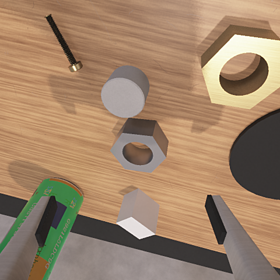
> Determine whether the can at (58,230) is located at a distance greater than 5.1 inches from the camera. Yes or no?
yes
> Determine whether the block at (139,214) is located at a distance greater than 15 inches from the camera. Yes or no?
no
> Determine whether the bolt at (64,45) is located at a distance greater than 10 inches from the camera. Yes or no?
no
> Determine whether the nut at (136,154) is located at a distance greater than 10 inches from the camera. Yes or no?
no
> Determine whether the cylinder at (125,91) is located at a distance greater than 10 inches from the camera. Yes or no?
no
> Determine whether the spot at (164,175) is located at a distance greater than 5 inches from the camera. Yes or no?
yes
